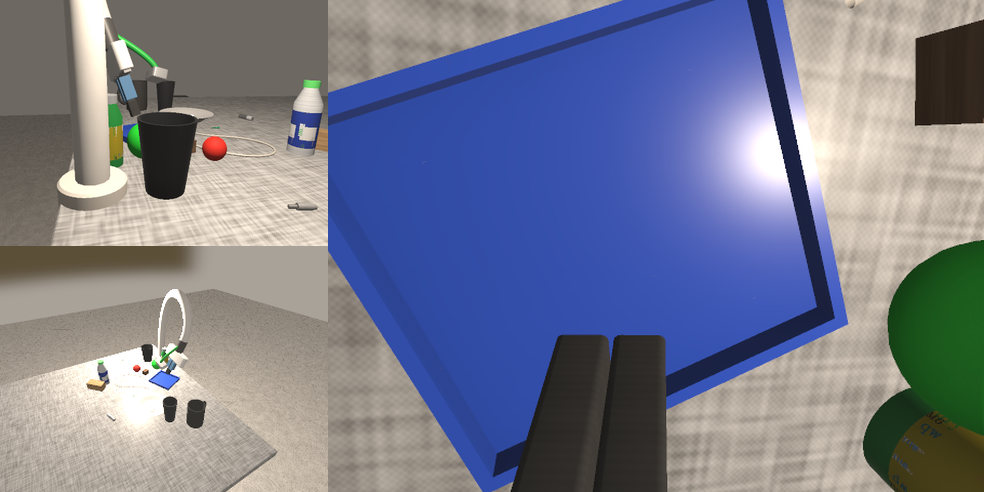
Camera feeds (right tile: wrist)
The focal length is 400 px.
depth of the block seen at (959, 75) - 128 millimetres.
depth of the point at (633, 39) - 115 millimetres.
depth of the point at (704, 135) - 127 millimetres.
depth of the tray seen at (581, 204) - 123 millimetres.
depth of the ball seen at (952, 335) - 122 millimetres.
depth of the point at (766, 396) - 163 millimetres.
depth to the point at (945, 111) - 136 millimetres.
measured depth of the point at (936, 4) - 138 millimetres.
